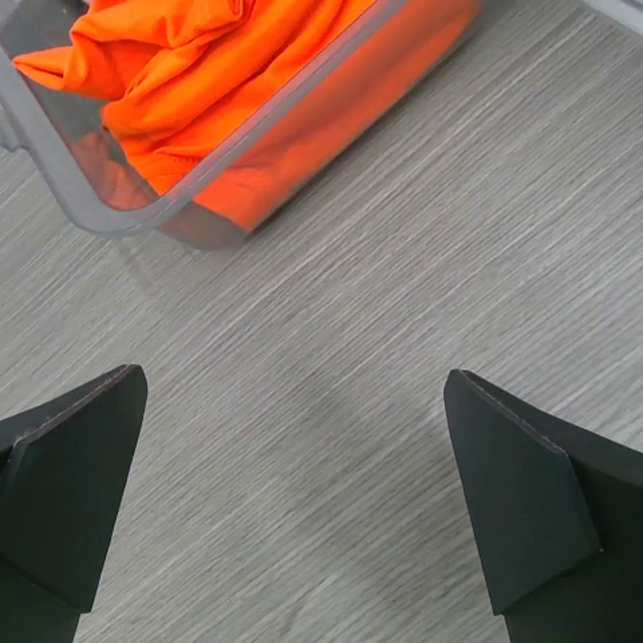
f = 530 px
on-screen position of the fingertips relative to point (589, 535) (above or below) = above
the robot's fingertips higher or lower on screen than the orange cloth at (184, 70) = lower
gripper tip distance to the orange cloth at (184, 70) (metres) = 0.187
